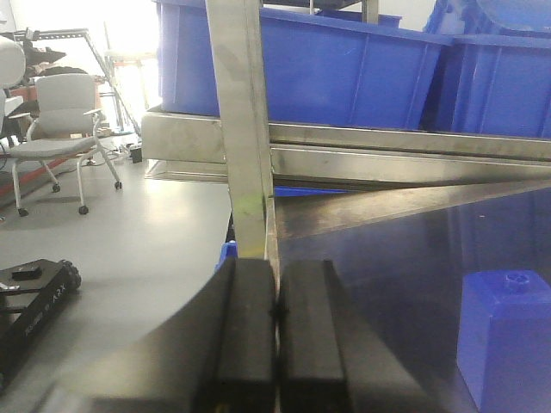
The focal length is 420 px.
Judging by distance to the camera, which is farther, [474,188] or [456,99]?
[456,99]

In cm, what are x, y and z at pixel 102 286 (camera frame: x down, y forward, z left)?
(40.4, 174.6, 65.7)

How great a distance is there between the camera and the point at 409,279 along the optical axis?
1.274 ft

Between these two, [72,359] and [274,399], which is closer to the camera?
[274,399]

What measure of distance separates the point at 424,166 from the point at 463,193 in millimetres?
65

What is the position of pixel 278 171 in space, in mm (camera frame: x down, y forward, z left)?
(-22, 598, -20)

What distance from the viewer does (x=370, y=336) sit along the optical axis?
82mm

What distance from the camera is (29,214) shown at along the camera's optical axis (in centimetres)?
257.3

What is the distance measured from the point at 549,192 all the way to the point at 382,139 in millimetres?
225

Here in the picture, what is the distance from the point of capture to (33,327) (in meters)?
1.464

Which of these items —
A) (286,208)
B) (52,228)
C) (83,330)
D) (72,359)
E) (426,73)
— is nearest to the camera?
(286,208)

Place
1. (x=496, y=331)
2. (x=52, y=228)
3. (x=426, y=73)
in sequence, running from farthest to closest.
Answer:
(x=52, y=228)
(x=426, y=73)
(x=496, y=331)

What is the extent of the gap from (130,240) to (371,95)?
67.46 inches

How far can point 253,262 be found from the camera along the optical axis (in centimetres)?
11.2

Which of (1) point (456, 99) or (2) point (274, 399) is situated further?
(1) point (456, 99)

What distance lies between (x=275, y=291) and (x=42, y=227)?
258.1 centimetres

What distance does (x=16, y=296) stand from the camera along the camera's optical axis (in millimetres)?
1516

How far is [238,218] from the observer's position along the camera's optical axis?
1.976ft

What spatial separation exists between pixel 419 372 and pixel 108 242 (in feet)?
6.730

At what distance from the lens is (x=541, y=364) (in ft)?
0.771

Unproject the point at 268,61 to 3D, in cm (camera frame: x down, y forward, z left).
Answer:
(-19.3, 65.6, -0.6)

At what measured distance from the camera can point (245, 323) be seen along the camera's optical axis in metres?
0.088

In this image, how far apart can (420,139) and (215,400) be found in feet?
2.050
